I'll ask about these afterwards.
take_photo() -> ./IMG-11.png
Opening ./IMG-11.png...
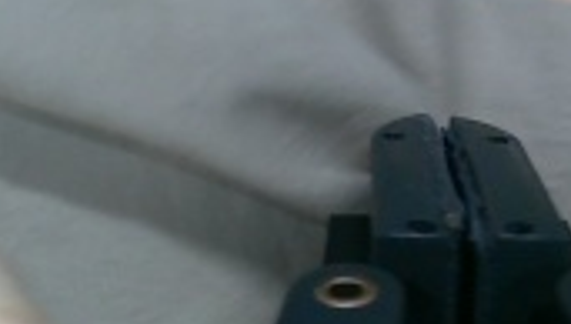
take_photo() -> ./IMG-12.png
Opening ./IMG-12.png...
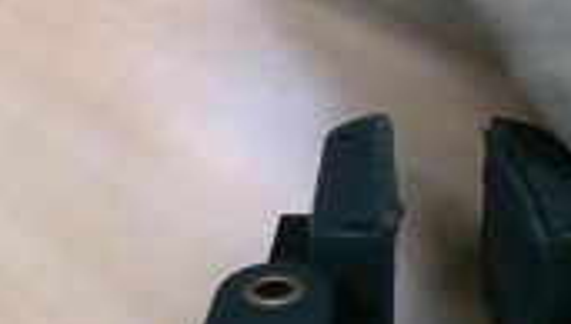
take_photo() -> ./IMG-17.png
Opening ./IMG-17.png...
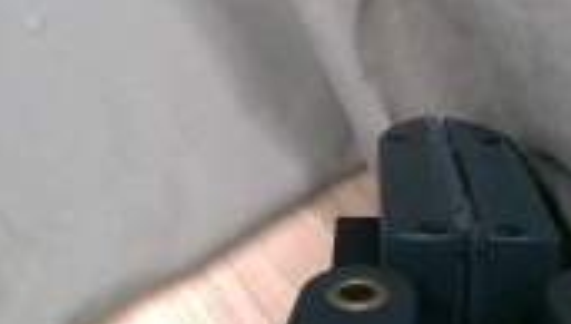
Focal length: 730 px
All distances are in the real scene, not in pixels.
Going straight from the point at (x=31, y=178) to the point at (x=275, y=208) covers 5.1 cm.
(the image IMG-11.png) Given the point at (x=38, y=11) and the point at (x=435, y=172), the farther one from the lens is the point at (x=38, y=11).
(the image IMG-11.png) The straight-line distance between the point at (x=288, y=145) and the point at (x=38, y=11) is 5.0 cm.
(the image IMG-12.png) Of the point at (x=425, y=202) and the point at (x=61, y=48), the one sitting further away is the point at (x=61, y=48).
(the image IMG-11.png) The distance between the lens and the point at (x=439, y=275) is 7.9 cm.
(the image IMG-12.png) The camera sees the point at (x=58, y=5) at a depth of 15.9 cm.
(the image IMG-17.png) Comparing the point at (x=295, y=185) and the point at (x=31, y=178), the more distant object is the point at (x=31, y=178).
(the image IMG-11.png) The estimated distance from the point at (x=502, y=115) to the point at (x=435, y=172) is 4.7 cm.
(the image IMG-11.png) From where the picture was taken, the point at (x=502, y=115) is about 13.2 cm away.
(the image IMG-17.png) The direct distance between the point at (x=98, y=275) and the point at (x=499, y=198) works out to 8.0 cm.
